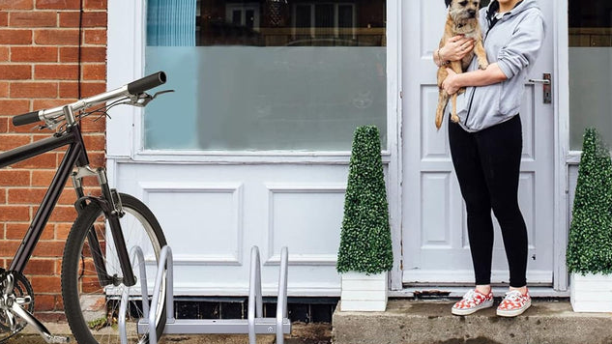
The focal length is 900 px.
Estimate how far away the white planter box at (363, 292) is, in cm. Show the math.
Opposite edges: (340, 291), (388, 291)
True size ≈ 24.9 cm
Size in pixels = 388 − 340 = 48 px
Distance from the camera = focal length × true size ÷ size in pixels = 900 × 24.9 ÷ 48 = 466.9 cm
